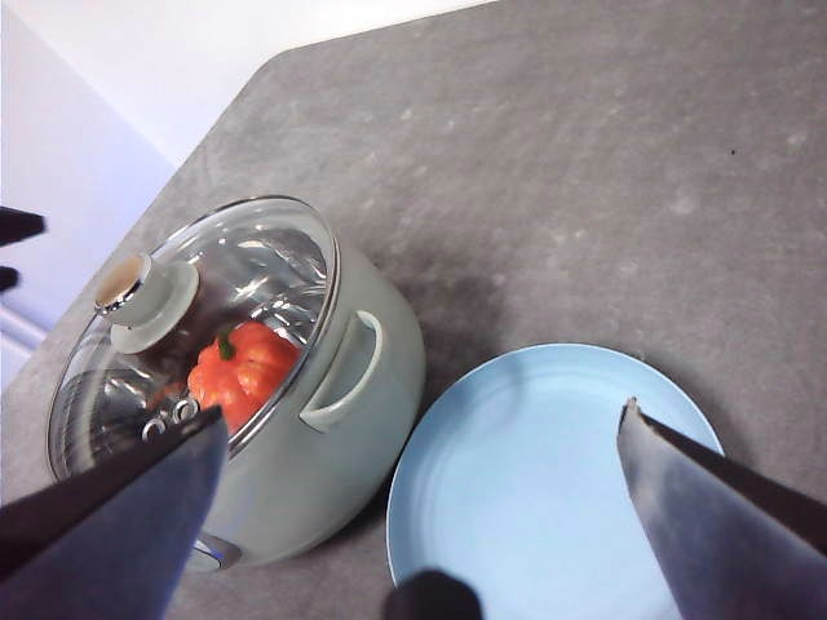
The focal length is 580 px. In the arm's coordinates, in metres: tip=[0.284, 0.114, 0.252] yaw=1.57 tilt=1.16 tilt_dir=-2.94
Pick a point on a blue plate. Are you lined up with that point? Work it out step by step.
Blue plate: pixel (509, 497)
Spot straight below the gripper: below the picture
Offset right in the picture: about -0.046 m
Offset up in the picture: about 0.091 m
Picture right, in the arm's axes = (cos(yaw), sin(yaw)) = (cos(1.57), sin(1.57)) = (0.001, 1.000)
Picture up, in the arm's axes = (-sin(yaw), cos(yaw)) = (-1.000, 0.001)
Move = offset right * picture right + offset up * picture up = -0.046 * (0.001, 1.000) + 0.091 * (-1.000, 0.001) = (-0.091, -0.046) m
Target = tip + move = (0.284, 0.114) + (-0.091, -0.046) = (0.193, 0.068) m
Length of the move = sqrt((-0.091)^2 + (-0.046)^2) = 0.102 m
Lined up (within 0.02 m)? 0.102 >= 0.02, so no
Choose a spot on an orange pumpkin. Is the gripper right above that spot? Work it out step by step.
Orange pumpkin: pixel (239, 371)
Spot straight below the gripper: below the picture
Offset right in the picture: about -0.200 m
Offset up in the picture: about 0.168 m
Picture right, in the arm's axes = (cos(yaw), sin(yaw)) = (cos(1.57), sin(1.57)) = (0.001, 1.000)
Picture up, in the arm's axes = (-sin(yaw), cos(yaw)) = (-1.000, 0.001)
Move = offset right * picture right + offset up * picture up = -0.200 * (0.001, 1.000) + 0.168 * (-1.000, 0.001) = (-0.168, -0.200) m
Target = tip + move = (0.284, 0.114) + (-0.168, -0.200) = (0.116, -0.086) m
Length of the move = sqrt((-0.168)^2 + (-0.200)^2) = 0.261 m
Lined up (within 0.02 m)? 0.261 >= 0.02, so no
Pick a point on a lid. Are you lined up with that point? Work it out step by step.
Lid: pixel (251, 268)
Spot straight below the gripper: below the picture
Offset right in the picture: about -0.213 m
Offset up in the picture: about 0.272 m
Picture right, in the arm's axes = (cos(yaw), sin(yaw)) = (cos(1.57), sin(1.57)) = (0.001, 1.000)
Picture up, in the arm's axes = (-sin(yaw), cos(yaw)) = (-1.000, 0.001)
Move = offset right * picture right + offset up * picture up = -0.213 * (0.001, 1.000) + 0.272 * (-1.000, 0.001) = (-0.272, -0.213) m
Target = tip + move = (0.284, 0.114) + (-0.272, -0.213) = (0.012, -0.099) m
Length of the move = sqrt((-0.272)^2 + (-0.213)^2) = 0.345 m
Lined up (within 0.02 m)? 0.345 >= 0.02, so no
